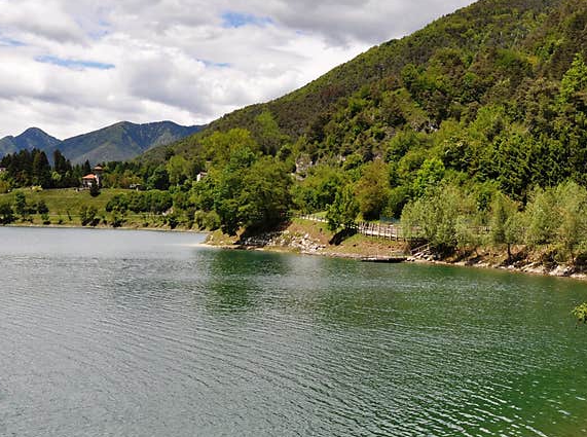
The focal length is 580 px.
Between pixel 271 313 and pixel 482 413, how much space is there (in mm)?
27042

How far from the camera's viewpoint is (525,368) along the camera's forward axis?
107 feet

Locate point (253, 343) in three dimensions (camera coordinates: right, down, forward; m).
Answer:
(-2.69, 8.52, 38.91)

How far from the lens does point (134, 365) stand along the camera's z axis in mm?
33586

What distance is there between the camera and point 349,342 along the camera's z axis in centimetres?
3931

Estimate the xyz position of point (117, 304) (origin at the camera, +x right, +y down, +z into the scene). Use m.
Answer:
(-15.89, 7.88, 52.83)

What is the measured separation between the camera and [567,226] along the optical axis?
76796 mm

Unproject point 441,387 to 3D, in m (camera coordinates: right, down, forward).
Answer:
(7.71, 8.79, 29.39)

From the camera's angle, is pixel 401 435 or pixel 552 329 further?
pixel 552 329

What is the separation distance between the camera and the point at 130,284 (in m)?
66.3

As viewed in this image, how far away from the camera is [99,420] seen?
2489cm

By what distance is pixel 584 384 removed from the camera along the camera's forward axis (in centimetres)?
2937

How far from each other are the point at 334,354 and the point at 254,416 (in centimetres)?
1164

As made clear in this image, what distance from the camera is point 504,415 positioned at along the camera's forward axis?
82.2 feet

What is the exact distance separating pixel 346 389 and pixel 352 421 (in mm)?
4473

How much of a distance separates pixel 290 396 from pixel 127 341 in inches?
617

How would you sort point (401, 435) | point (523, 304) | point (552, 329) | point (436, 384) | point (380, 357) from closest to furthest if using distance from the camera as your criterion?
point (401, 435), point (436, 384), point (380, 357), point (552, 329), point (523, 304)

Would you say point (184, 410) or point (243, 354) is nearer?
point (184, 410)

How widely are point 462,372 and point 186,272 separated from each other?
5332 centimetres

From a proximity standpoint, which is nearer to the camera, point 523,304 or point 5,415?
point 5,415

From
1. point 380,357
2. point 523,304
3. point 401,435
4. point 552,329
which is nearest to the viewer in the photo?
point 401,435

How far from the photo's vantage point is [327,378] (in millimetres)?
30954

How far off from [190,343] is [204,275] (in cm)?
3935
